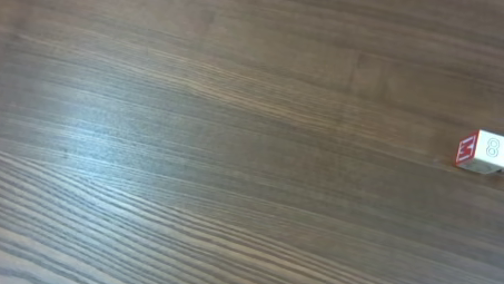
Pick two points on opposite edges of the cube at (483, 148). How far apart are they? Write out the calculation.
Physical size ≈ 3.8 cm
Endpoints: (478, 171), (488, 131)
Size in the image = sqrt((488 - 478)^2 + (171 - 131)^2) = 41 px
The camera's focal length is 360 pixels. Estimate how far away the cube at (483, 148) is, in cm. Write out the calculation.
Depth = focal length * physical size / size in the image = 360 * 3.8 / 41 = 33.4 cm
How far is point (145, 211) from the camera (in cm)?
35.3
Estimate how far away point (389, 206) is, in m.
0.353
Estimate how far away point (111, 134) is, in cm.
37.0
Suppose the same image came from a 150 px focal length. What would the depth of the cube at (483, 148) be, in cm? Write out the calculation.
Depth = focal length * physical size / size in the image = 150 * 3.8 / 41 = 13.9 cm
